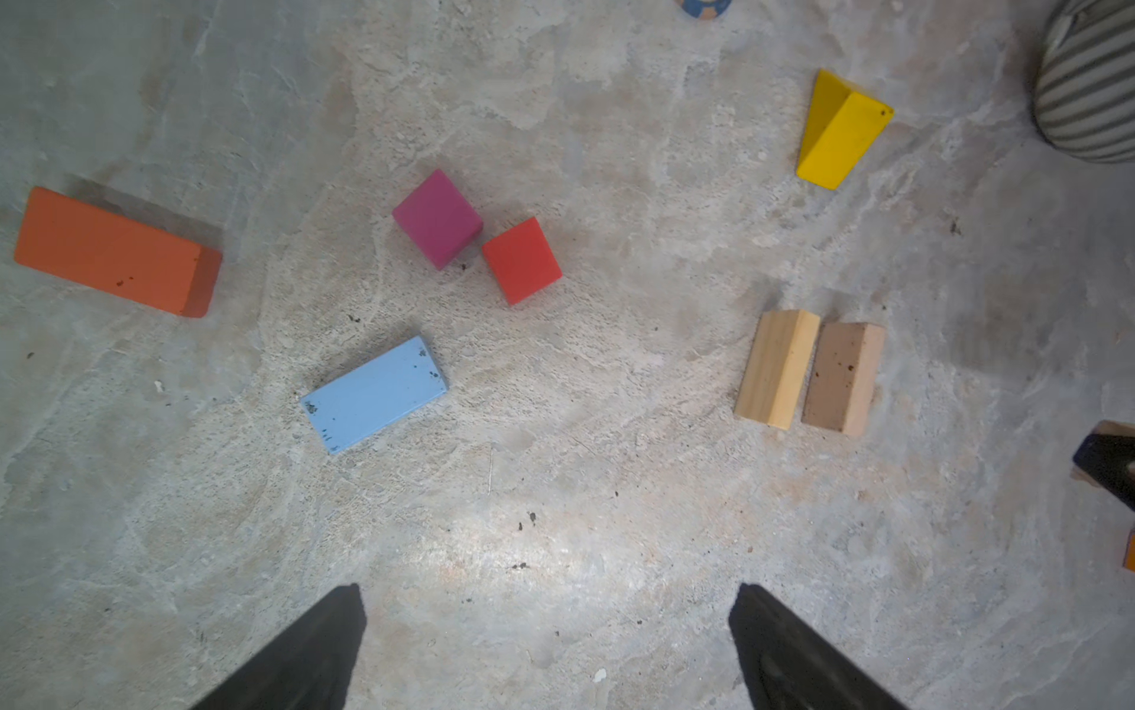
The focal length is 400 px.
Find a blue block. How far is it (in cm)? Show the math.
Location: (374, 394)
Endpoints: (314, 428), (434, 363)
Apparent span = √((434 - 314)² + (428 - 363)²) = 136 px
True span ≈ 6.0 cm
Depth = focal length × true span / apparent span = 400 × 6.0 / 136 = 17.6 cm
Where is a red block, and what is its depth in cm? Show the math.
Location: (522, 261)
Endpoints: (494, 276), (549, 246)
Apparent span = √((549 - 494)² + (276 - 246)²) = 63 px
True span ≈ 3.1 cm
Depth = focal length × true span / apparent span = 400 × 3.1 / 63 = 19.7 cm
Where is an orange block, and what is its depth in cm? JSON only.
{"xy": [117, 252], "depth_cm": 16.3}
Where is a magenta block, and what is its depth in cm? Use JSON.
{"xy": [438, 218], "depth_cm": 18.4}
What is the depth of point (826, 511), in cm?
26.0
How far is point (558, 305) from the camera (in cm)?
21.4
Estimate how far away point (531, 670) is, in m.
0.230
